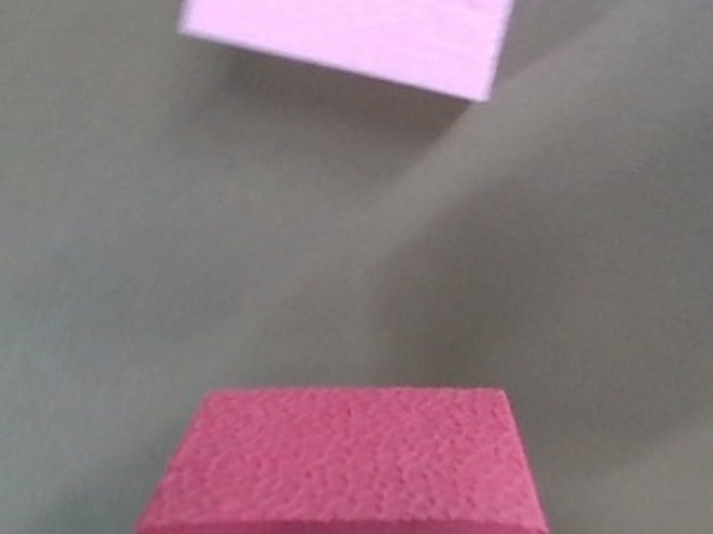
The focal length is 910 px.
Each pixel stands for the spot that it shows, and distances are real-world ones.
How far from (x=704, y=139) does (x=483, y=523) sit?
14.0cm

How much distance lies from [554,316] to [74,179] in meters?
0.13

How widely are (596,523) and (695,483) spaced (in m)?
0.03

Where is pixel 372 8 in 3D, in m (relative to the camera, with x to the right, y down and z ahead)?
(0.003, -0.048, 0.168)

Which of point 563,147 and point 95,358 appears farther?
point 95,358

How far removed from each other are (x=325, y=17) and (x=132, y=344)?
12.0 cm

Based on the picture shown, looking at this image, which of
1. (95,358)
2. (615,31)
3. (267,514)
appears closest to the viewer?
(267,514)

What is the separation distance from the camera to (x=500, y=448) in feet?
0.49

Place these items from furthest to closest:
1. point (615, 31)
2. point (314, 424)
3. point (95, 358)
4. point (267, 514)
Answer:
point (95, 358) > point (615, 31) > point (314, 424) > point (267, 514)

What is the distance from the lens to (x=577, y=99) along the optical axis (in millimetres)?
227

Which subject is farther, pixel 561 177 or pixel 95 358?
pixel 95 358

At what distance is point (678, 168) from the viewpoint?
228mm

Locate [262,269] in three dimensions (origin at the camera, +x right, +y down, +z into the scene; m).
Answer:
(-0.025, 0.000, 0.243)

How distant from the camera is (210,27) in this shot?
17.2cm

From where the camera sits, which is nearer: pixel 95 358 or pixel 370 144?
pixel 370 144

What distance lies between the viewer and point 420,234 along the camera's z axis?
0.777ft

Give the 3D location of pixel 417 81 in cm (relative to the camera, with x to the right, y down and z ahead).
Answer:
(1.2, -3.5, 17.0)

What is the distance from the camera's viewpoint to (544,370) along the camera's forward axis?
24.1 cm

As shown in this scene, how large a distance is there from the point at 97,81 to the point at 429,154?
3.45 inches

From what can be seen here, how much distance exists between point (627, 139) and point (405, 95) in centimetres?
5.7

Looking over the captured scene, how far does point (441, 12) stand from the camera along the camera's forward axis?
16.7 cm

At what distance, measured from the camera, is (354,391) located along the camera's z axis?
0.17 meters

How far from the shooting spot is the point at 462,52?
0.551ft
